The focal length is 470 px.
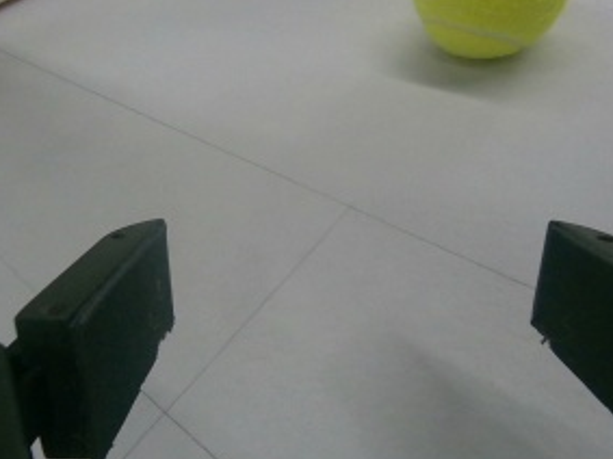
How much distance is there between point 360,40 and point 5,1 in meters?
0.291

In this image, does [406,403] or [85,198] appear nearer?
[406,403]

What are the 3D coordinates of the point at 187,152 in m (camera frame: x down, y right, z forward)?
(-0.035, -0.053, 0.211)

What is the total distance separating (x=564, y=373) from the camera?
12.7cm

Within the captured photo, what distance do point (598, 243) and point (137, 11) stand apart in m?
0.326

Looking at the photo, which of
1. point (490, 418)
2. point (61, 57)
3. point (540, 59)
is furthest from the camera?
point (61, 57)

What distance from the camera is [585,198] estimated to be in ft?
0.539

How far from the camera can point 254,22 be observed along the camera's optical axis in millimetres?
285

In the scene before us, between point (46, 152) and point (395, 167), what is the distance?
165mm

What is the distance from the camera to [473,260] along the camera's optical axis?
154 mm

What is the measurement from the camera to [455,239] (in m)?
0.160

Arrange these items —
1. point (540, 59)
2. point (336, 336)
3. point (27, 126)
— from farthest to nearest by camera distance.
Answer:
point (27, 126) > point (540, 59) > point (336, 336)

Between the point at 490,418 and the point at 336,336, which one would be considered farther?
the point at 336,336

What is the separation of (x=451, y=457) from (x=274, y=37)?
9.16 inches

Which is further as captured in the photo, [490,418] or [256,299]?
[256,299]

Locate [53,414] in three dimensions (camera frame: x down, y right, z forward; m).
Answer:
(0.026, -0.035, 0.065)

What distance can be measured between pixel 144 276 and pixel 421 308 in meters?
0.090

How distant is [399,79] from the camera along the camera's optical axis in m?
0.226

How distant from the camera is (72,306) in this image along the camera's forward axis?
65mm

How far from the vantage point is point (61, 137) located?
0.231m

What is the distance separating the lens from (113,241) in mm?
86

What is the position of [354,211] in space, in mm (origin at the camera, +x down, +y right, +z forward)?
(-7, 18, 174)

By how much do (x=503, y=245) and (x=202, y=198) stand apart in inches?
4.49
